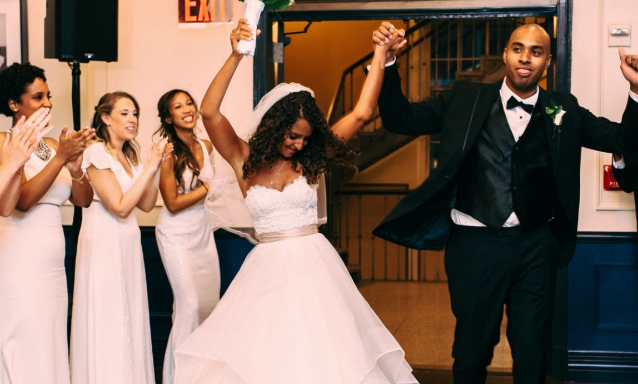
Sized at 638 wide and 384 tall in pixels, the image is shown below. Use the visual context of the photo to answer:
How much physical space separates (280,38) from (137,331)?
95.5 inches

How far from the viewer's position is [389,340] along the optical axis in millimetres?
3527

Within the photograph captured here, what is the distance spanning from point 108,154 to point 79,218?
815 mm

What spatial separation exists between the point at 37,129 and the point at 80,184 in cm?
114

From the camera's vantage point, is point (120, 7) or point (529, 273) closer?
point (529, 273)

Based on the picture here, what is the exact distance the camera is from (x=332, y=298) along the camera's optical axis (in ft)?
11.5

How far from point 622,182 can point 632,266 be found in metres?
0.61

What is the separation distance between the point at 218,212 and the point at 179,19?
6.09 feet

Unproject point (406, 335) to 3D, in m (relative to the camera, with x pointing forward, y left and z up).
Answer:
(7.38, -0.71, -1.17)

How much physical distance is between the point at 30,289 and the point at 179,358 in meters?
0.77

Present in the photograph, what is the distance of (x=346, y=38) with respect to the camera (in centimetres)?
1218

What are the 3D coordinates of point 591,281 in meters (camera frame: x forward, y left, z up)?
(5.85, -1.77, -0.58)

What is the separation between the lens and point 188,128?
5203mm

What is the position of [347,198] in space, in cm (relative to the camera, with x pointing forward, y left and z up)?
(1158, -36, -8)

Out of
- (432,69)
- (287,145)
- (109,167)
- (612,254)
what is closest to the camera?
(287,145)

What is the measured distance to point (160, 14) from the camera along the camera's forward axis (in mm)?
6305

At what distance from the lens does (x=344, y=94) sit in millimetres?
12276

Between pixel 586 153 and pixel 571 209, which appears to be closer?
pixel 571 209

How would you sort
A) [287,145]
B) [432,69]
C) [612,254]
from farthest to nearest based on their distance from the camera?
[432,69] → [612,254] → [287,145]

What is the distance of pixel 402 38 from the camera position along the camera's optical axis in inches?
144

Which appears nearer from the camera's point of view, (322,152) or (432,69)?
(322,152)

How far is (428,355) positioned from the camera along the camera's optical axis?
21.7 feet

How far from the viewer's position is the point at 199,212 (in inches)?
201
